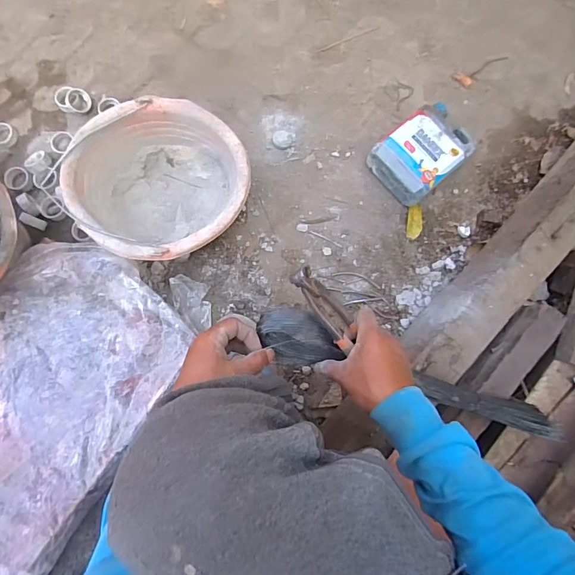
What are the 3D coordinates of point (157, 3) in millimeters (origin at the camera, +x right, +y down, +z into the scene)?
(-257, -563, 836)

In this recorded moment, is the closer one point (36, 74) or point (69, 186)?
point (69, 186)

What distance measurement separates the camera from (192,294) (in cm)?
74.4

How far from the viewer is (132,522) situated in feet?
0.74

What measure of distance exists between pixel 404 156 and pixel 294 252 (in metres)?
0.26

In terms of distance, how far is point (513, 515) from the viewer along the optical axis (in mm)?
376

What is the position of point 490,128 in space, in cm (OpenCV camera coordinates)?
(40.0, -31.5, 83.5)

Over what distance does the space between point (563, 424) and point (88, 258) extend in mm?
773

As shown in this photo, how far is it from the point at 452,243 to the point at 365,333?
404 mm

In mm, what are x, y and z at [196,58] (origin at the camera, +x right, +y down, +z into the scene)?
(-178, -447, 824)

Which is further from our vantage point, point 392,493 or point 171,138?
point 171,138

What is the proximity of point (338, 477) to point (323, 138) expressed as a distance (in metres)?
0.67

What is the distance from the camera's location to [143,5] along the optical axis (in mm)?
836

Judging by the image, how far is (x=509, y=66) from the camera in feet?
2.79

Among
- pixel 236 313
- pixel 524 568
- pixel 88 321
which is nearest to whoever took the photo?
pixel 524 568

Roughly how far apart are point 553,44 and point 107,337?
1.03 meters

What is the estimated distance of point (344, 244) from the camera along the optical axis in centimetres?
77.9

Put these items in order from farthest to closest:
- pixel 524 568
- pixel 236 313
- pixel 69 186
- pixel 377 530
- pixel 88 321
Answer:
pixel 236 313 → pixel 88 321 → pixel 69 186 → pixel 524 568 → pixel 377 530

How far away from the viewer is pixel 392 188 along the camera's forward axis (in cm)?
77.3

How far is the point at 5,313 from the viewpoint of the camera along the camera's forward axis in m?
0.67

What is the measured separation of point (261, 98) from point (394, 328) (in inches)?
19.82

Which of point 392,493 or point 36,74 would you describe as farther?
point 36,74

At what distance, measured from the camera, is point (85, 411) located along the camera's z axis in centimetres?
65.2
